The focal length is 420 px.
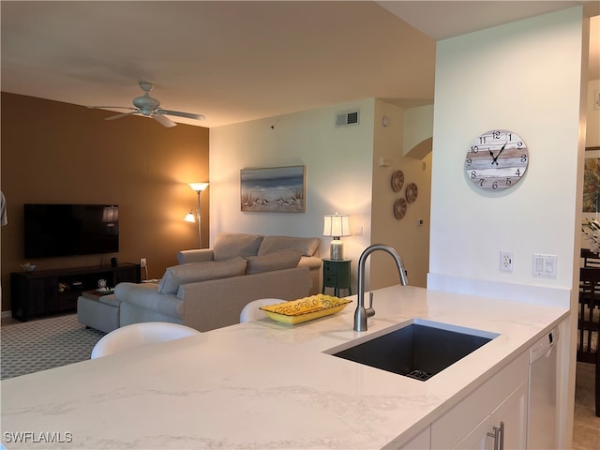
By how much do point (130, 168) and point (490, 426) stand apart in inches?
236

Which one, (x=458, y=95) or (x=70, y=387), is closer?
(x=70, y=387)

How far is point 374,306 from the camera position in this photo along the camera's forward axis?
6.73ft

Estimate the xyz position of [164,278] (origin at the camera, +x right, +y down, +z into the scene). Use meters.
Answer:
(-1.13, 0.45, 3.53)

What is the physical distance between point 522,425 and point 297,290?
2958 millimetres

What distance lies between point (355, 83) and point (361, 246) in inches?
78.0

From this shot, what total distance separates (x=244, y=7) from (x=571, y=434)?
3.21 meters

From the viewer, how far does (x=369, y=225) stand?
5.33m

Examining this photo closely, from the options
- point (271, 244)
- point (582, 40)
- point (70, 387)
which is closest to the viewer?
point (70, 387)

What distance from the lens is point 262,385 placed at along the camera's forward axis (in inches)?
43.3

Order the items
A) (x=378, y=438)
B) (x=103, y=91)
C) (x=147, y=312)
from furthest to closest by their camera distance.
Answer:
(x=103, y=91) → (x=147, y=312) → (x=378, y=438)

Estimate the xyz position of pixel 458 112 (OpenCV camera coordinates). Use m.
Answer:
(0.89, -0.63, 2.37)

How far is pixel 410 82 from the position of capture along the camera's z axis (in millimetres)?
4570

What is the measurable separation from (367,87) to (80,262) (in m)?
4.34

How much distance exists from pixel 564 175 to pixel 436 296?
85 cm

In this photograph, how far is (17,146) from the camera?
5109mm

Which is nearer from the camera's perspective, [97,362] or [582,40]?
[97,362]

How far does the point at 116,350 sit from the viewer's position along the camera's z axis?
5.00 feet

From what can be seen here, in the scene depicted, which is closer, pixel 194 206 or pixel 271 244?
pixel 271 244

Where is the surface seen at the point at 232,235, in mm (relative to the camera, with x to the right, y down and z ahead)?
(-1071, 170, 6680)

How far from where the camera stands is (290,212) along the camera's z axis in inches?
243

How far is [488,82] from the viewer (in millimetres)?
2248

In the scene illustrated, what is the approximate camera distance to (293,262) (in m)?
4.44
